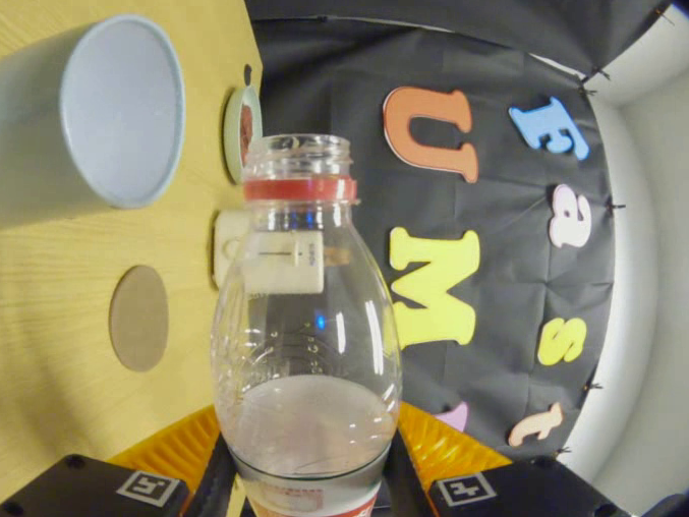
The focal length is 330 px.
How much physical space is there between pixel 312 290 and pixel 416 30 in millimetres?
1241

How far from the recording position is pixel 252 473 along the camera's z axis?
8.7 centimetres

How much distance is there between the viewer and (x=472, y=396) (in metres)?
0.91

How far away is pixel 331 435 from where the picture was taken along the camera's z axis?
8.5 cm

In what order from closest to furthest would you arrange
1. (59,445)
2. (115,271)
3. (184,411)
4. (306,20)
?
(59,445) < (115,271) < (184,411) < (306,20)

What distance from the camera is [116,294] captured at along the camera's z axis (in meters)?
0.23

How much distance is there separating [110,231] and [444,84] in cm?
105.7

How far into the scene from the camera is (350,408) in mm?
87

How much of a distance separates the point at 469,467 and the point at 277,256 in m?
0.10

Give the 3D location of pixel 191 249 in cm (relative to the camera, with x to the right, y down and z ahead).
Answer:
(-19.3, -1.4, 39.4)

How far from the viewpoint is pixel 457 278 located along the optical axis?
2.926ft

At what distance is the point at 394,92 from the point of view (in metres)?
0.86

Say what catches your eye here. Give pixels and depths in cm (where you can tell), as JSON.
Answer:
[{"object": "round brown coaster", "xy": [137, 318], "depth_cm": 26.0}, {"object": "cup", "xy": [50, 126]}, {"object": "bottle", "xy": [307, 341], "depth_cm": 8.6}]

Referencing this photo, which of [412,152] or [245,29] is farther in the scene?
[412,152]

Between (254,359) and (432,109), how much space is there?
1.02m

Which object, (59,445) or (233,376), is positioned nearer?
(233,376)

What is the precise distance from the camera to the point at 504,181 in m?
0.95

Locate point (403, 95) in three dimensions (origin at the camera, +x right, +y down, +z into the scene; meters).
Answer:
(0.187, -0.554, 0.871)
